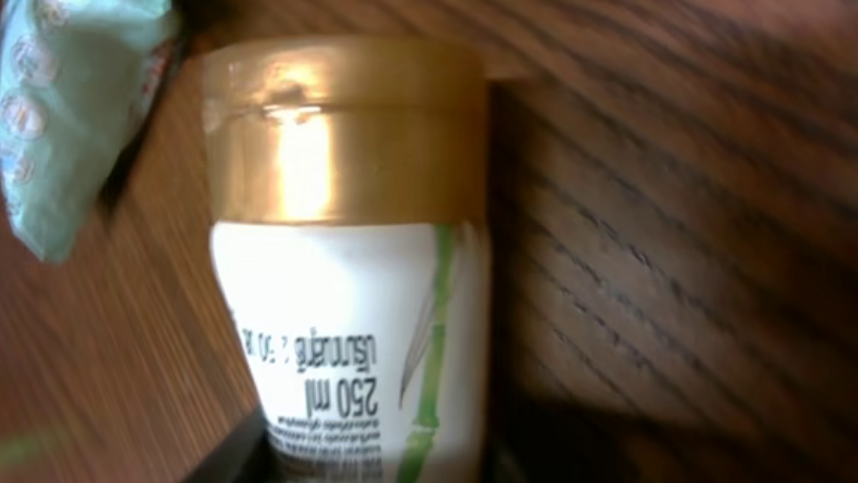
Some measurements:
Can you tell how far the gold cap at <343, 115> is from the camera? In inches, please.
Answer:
About 2.6 in.
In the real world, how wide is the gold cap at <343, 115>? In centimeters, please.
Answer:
About 2.5 cm.
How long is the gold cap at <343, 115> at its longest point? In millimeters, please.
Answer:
About 44 mm.
